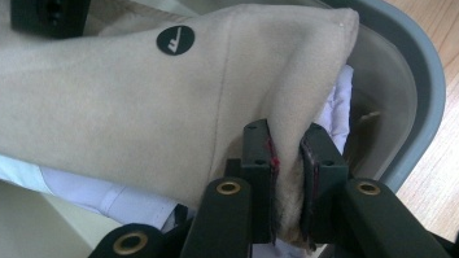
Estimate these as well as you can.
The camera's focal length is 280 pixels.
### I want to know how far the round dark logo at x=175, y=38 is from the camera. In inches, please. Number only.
4

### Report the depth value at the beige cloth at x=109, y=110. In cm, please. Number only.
10

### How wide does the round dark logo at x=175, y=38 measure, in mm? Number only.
12

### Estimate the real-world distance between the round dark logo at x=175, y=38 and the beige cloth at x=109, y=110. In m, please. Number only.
0.03

